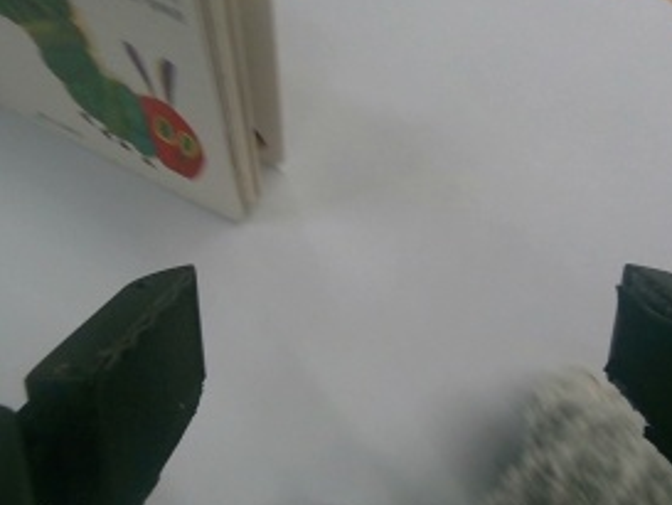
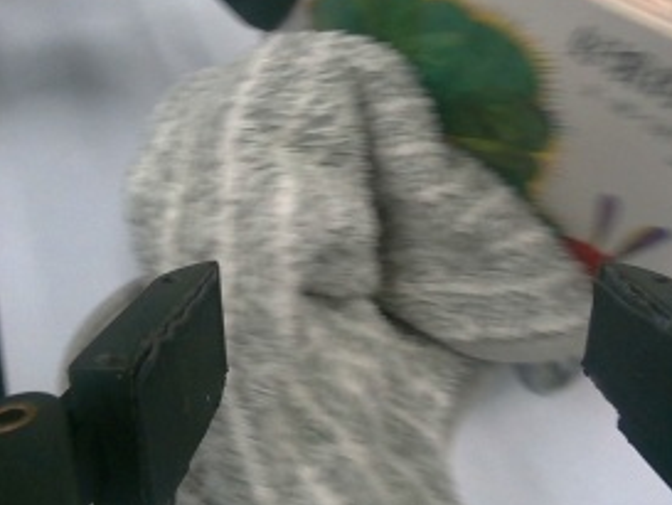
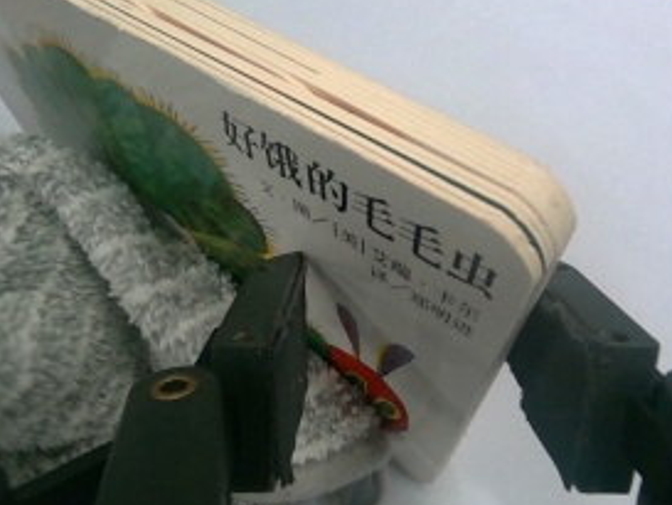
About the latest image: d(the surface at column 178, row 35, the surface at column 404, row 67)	22 centimeters
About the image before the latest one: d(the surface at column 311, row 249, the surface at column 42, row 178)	18 centimeters
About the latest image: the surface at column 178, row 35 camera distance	9 centimeters
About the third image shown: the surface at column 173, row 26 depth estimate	9 centimeters
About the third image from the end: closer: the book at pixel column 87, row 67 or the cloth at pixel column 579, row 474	the cloth
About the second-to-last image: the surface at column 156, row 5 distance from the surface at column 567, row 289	29 centimeters
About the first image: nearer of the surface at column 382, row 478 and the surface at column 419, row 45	the surface at column 382, row 478
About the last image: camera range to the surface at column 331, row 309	11 centimeters
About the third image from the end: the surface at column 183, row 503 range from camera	18 centimeters
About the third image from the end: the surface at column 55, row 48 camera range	20 centimeters
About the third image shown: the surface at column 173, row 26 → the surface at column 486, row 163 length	5 centimeters
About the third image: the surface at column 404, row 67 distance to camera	28 centimeters
